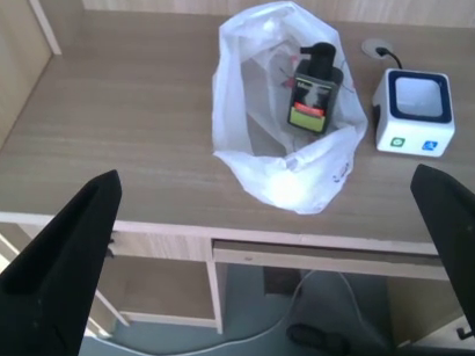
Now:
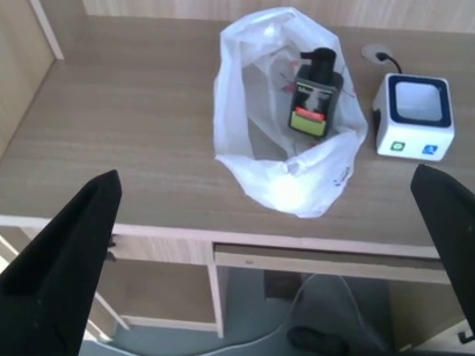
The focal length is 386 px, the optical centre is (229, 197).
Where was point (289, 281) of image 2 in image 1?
[288, 277]
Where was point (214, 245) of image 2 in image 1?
[213, 241]
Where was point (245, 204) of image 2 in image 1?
[243, 200]
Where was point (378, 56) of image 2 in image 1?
[377, 51]
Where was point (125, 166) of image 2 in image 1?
[123, 162]
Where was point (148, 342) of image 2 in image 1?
[147, 338]
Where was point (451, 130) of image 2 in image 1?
[451, 126]
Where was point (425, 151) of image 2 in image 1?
[425, 147]
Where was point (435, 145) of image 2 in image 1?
[434, 141]
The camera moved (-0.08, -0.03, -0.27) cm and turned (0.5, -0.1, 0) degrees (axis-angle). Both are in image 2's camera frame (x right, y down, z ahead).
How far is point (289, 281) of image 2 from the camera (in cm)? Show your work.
Same point in image 1: (288, 277)
Lens distortion: small
Corrected for the turn = (288, 277) rotated by (-0.5, 0.1, 0) degrees = (289, 281)
Shift in x = 289 - 289 = 0 px, too small to triangulate
Estimated depth ≈ 118.7 cm
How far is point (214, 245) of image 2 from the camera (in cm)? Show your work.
Same point in image 1: (213, 241)
Lens distortion: small
Corrected for the turn = (213, 241) rotated by (-0.5, 0.1, 0) degrees = (214, 244)
Shift in y = 244 - 245 = -1 px, too small to triangulate
Estimated depth ≈ 57.3 cm
